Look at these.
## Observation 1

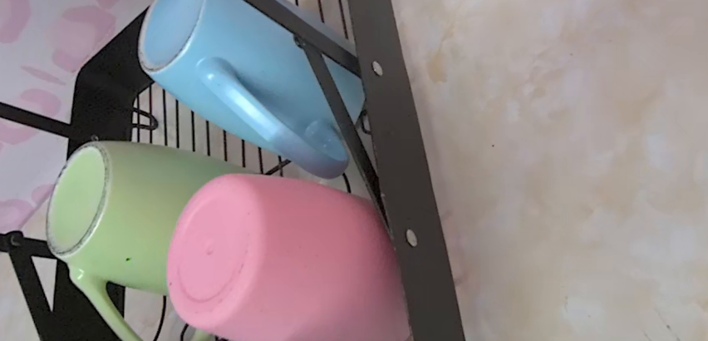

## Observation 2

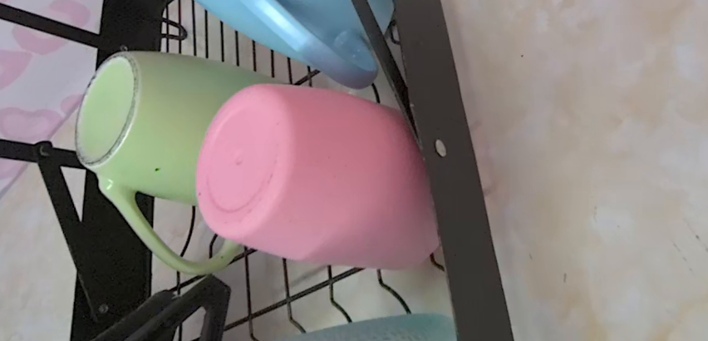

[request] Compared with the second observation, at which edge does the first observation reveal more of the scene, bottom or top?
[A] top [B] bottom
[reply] [A] top
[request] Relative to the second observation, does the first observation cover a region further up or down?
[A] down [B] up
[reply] [B] up
